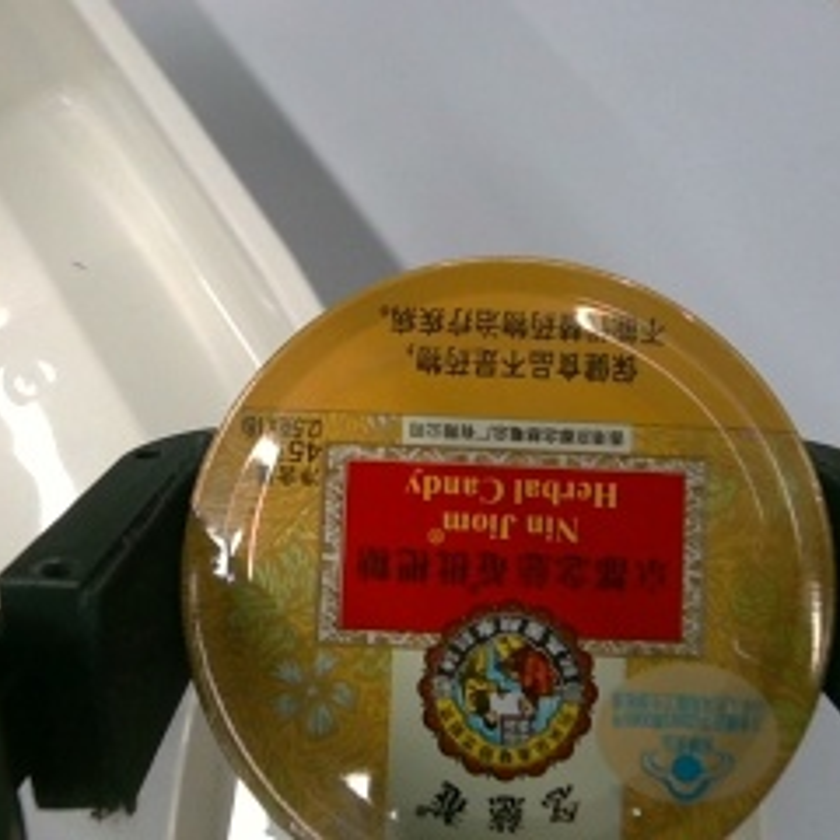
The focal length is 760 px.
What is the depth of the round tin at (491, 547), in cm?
8.0
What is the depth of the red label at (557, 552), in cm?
7.8
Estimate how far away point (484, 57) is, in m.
0.312
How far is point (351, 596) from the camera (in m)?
0.078
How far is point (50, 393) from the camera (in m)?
0.281
